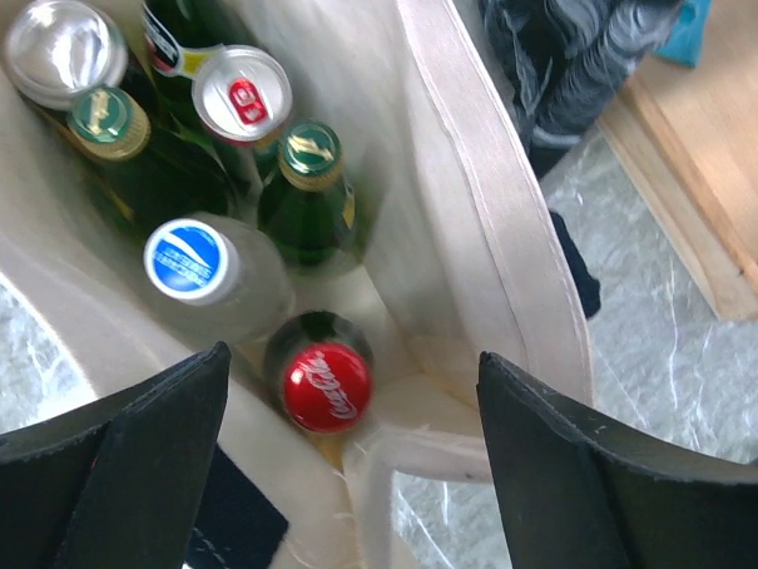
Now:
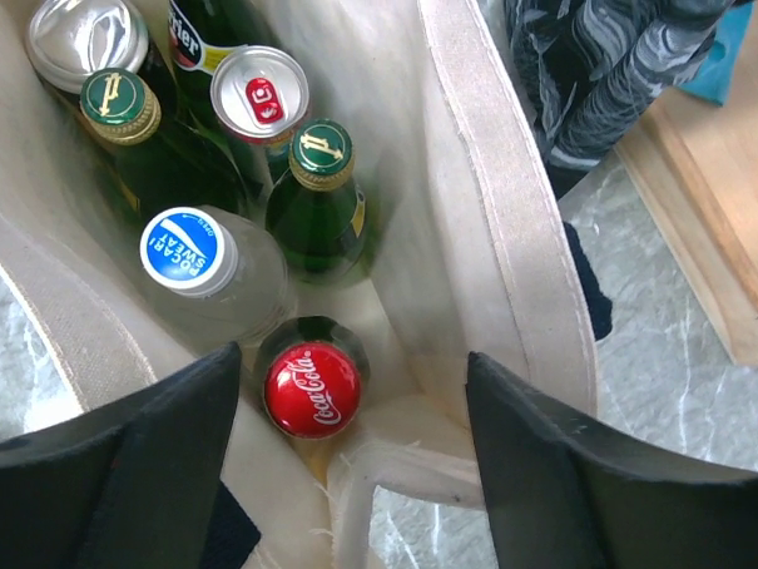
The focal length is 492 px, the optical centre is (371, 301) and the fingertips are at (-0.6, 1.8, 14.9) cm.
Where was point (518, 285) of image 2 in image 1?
[510, 271]
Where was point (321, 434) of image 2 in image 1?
[338, 427]
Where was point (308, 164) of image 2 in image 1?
[299, 166]
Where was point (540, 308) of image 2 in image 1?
[533, 293]
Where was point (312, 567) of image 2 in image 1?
[338, 548]
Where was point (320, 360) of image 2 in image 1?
[333, 360]
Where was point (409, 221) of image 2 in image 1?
[398, 209]
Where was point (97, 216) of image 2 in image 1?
[92, 229]
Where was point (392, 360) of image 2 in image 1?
[391, 343]
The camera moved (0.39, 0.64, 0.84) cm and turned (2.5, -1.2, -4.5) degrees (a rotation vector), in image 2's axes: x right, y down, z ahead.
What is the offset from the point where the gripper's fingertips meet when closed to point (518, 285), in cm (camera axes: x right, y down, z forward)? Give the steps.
Match in image 1: (510, 271)
Lens distortion: small
With the camera's turn undone = (510, 271) rotated by (-2.5, 1.2, 4.5) degrees = (522, 304)
Disparity in y = 304 - 285 = 19 px
Pixels from centre = 304 - 301 = 3 px
Depth = (focal length * move down - pixels from centre * move ahead) / disparity = (492 * 0.64 - 3 * 0.84) / 19 = (314.88 - 2.52) / 19 = 312.36 / 19 = 16.4 cm
Right of the camera = (x - centre x) * depth / focal length = (518 - 371) * 16.4 / 492 = 4.9 cm
Down from the camera = (y - centre y) * depth / focal length = (285 - 301) * 16.4 / 492 = -0.5 cm
From the fingertips = (right, down, depth) - fingertips = (4.9, -0.5, 16.4) - (-0.6, 1.8, 14.9) = (5.5, -2.3, 1.5) cm
Between the fingers? no
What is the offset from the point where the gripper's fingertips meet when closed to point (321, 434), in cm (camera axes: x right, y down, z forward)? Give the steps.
Match in image 1: (338, 427)
Lens distortion: small
With the camera's turn undone = (338, 427) rotated by (-2.5, 1.2, 4.5) degrees = (337, 447)
Disparity in x = 337 - 321 = 16 px
Pixels from centre = 337 - 371 = -34 px
Depth = (focal length * move right - pixels from centre * move ahead) / disparity = (492 * 0.39 - (-34) * 0.84) / 16 = (191.88 - (-28.56)) / 16 = 220.44 / 16 = 13.8 cm
Right of the camera = (x - centre x) * depth / focal length = (321 - 371) * 13.8 / 492 = -1.4 cm
Down from the camera = (y - centre y) * depth / focal length = (434 - 301) * 13.8 / 492 = 3.7 cm
From the fingertips = (right, down, depth) - fingertips = (-1.4, 3.7, 13.8) - (-0.6, 1.8, 14.9) = (-0.8, 1.9, -1.1) cm
Between the fingers? yes
